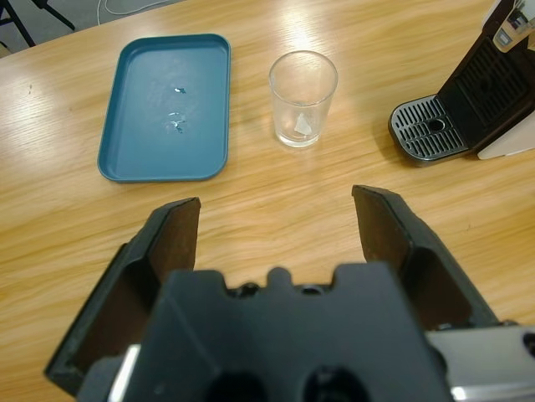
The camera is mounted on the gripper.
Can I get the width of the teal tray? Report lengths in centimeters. 17.2 centimeters.
